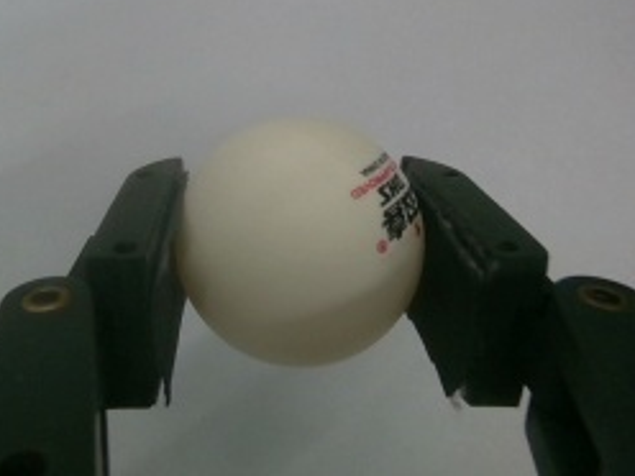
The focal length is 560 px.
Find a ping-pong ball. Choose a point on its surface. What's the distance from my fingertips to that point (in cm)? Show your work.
Where the fingertips would meet: pixel (285, 206), depth ≈ 11.4 cm
Ping-pong ball: pixel (300, 234), depth ≈ 6.9 cm
Forward = object depth - fingertip depth = 6.9 - 11.4 = -4.5 cm
Right of the fingertips ≈ -0.2 cm
Down from the fingertips ≈ 0.1 cm
Total distance = √(forward² + right² + down²) = √((-4.5)² + (-0.2)² + 0.1²) = 4.5 cm
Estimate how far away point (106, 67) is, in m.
0.194
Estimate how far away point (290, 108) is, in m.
0.200
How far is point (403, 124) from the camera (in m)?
0.206
